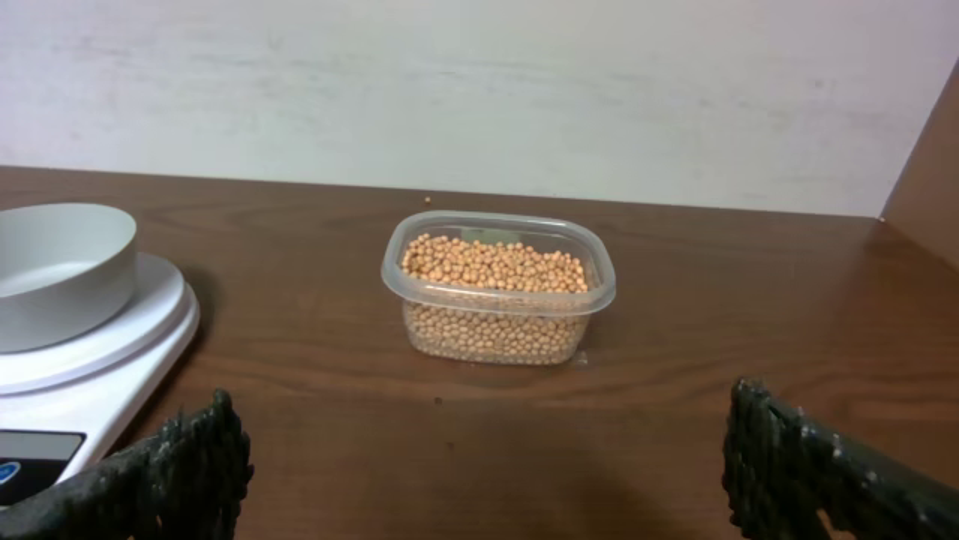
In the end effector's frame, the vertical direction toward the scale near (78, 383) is down.
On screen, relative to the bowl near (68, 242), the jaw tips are lower.
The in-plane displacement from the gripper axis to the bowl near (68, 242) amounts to 28.6 centimetres to the left and 5.2 centimetres down.
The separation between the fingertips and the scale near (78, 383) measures 29.9 centimetres.
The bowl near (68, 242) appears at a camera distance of 33.6 centimetres.
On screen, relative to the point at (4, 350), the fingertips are lower.
